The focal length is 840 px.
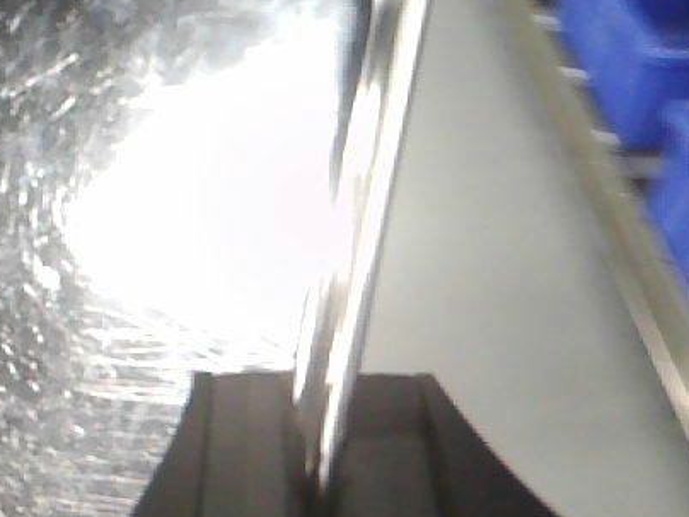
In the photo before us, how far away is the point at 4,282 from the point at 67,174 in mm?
25

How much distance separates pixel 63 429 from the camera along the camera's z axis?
0.166m

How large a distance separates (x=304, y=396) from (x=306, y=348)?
0.042 ft

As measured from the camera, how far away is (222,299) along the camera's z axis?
0.164 metres

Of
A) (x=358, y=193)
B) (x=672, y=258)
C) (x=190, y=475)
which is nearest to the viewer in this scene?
(x=190, y=475)

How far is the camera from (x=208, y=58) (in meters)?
0.159

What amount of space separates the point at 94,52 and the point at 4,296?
2.01 inches

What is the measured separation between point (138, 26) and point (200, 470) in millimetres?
98

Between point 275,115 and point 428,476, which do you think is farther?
point 275,115

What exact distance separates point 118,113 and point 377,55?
0.053m

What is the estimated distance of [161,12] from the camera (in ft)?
0.519

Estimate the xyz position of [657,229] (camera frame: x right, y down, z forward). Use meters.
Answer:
(0.367, -0.035, 1.017)

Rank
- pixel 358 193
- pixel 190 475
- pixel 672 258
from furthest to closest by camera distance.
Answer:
pixel 672 258 → pixel 358 193 → pixel 190 475

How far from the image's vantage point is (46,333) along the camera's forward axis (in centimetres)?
16.5

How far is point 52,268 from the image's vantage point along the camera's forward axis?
0.536ft

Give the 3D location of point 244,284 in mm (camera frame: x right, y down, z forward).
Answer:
(-19, 5, 164)

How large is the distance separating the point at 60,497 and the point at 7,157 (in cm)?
6.8

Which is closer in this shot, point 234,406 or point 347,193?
point 234,406

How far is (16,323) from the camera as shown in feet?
0.539

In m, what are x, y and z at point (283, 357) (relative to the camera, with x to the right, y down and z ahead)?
(-0.012, 0.020, 0.169)

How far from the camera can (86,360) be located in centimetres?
16.5

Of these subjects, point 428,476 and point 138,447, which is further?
point 138,447

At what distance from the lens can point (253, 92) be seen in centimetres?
16.0
